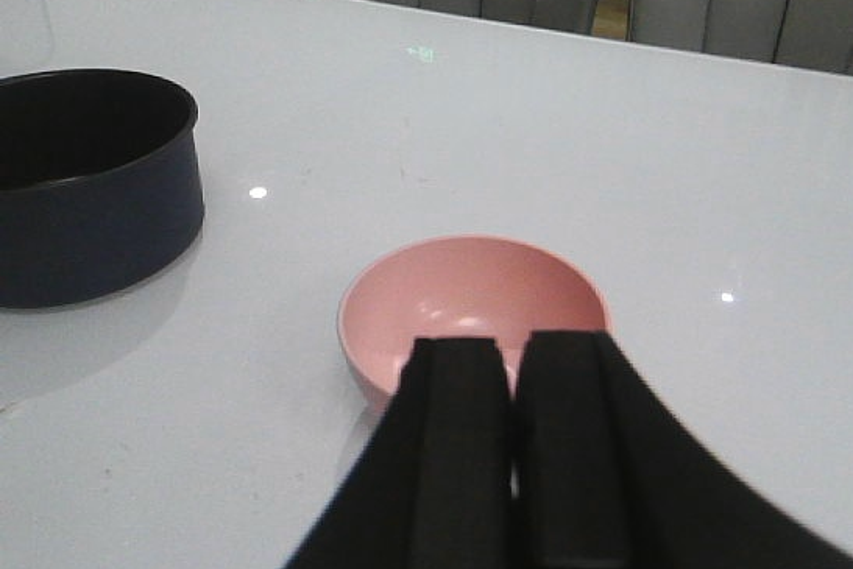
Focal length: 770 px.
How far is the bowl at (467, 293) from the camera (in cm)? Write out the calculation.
Physical size ≈ 13.6 cm
Opposite edges: (339, 337), (599, 292)
Apparent size = √((599 - 339)² + (337 - 292)²) = 264 px
Depth = focal length · physical size / apparent size = 770 · 13.6 / 264 = 39.7 cm
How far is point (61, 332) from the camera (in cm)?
43.7
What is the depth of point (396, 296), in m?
0.419
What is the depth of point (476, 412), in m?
0.093
